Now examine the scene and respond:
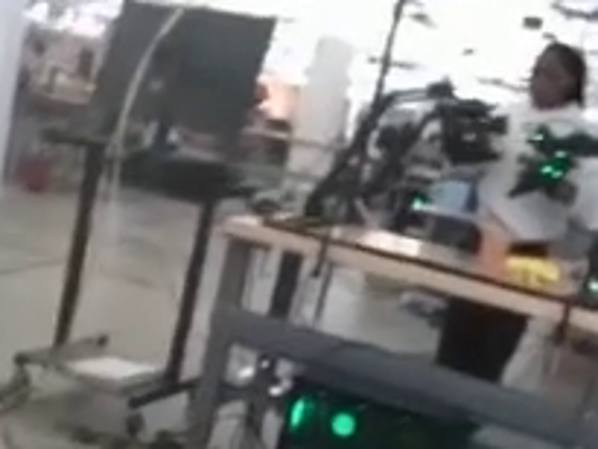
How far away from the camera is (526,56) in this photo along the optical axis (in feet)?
13.29

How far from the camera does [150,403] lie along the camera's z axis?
140.67 inches

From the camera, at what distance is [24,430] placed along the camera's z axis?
10.330ft

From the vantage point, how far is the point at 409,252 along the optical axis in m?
3.02

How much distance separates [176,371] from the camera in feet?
12.23

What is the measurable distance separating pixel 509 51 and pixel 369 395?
188.7 centimetres

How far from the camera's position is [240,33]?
352.0cm

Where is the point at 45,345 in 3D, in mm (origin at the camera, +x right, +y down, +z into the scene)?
(-1094, 517, 3941)

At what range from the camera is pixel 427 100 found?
3.41 metres

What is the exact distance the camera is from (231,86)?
11.434 ft

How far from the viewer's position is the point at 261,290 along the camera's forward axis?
341.3 centimetres

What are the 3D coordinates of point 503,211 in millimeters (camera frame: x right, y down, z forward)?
(677, -32, 3366)

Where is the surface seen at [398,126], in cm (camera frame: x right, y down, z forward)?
(32.7, -32.6, 342.0)

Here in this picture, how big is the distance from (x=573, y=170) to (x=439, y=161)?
447 millimetres
